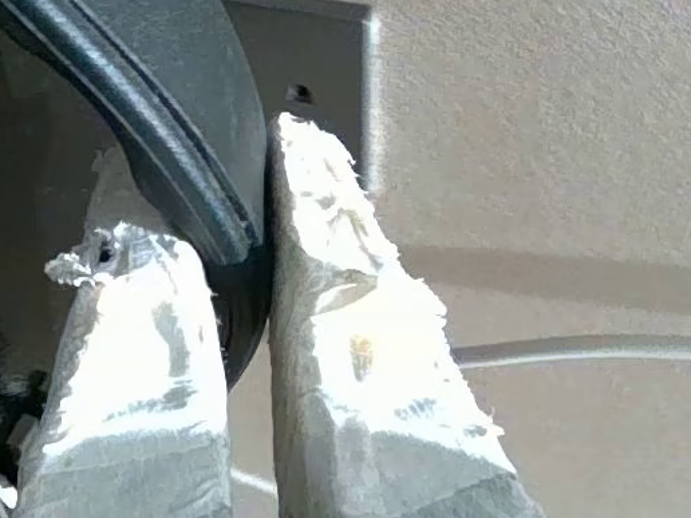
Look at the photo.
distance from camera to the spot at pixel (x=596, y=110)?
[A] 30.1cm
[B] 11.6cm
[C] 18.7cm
A
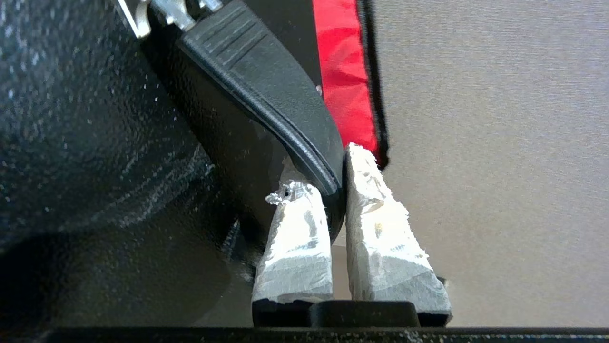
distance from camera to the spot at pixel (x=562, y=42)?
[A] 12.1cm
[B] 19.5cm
B
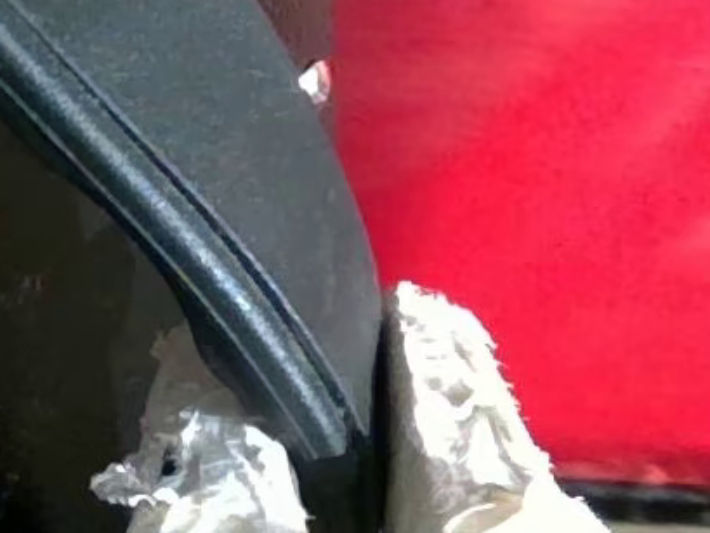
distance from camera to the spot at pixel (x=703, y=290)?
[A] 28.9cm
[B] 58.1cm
A
